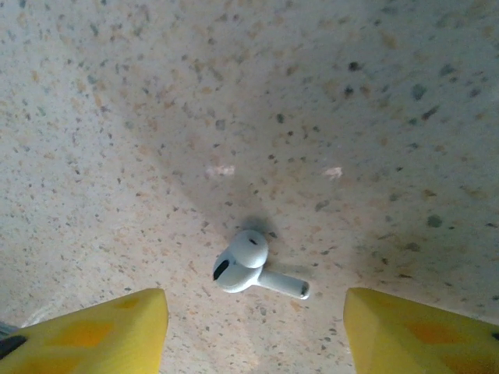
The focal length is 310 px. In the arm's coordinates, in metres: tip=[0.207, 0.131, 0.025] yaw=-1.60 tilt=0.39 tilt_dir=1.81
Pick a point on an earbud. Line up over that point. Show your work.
Earbud: at (248, 267)
Going straight down, the gripper lands at: (271, 269)
Error right in the picture ≈ -0.005 m
Error up in the picture ≈ 0.007 m
Picture right, in the arm's axes = (cos(yaw), sin(yaw)) = (cos(-1.60), sin(-1.60)) = (-0.029, -1.000)
Picture up, in the arm's axes = (-sin(yaw), cos(yaw)) = (1.000, -0.029)
Move = error right × picture right + error up × picture up = -0.005 × (-0.029, -1.000) + 0.007 × (1.000, -0.029) = (0.007, 0.005) m
Target = tip + move = (0.207, 0.131) + (0.007, 0.005) = (0.214, 0.136) m
Distance to move = √(0.007² + 0.005²) = 0.009 m
Lined up already (within 0.02 m)? 0.009 < 0.02, so yes
